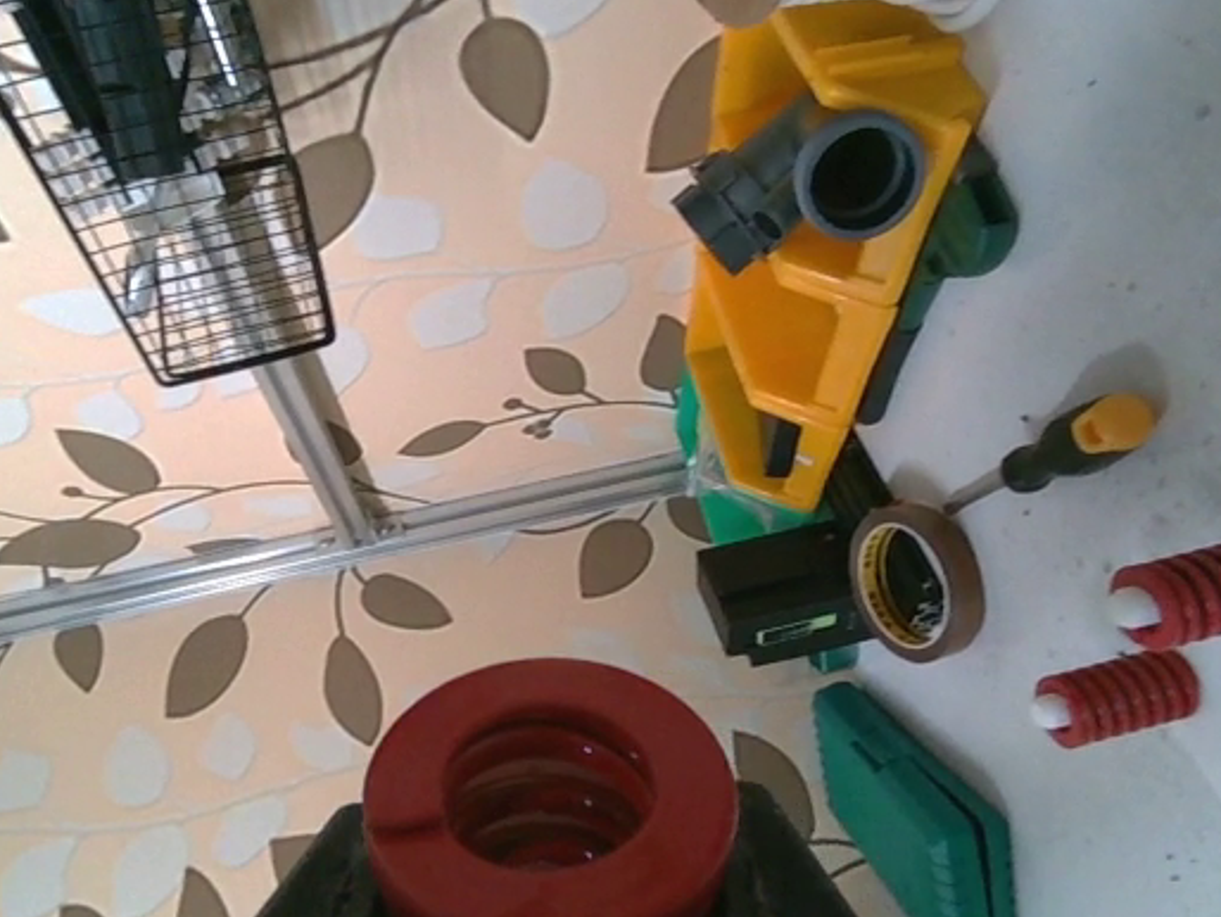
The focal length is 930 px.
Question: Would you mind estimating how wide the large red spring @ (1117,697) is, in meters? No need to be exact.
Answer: 0.03 meters

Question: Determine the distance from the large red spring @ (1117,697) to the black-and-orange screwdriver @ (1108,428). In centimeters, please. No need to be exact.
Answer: 11 centimeters

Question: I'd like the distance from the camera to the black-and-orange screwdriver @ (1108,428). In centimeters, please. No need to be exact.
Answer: 36 centimeters

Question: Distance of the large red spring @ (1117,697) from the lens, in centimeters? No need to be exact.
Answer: 36 centimeters

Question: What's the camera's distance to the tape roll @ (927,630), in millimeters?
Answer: 578 millimeters

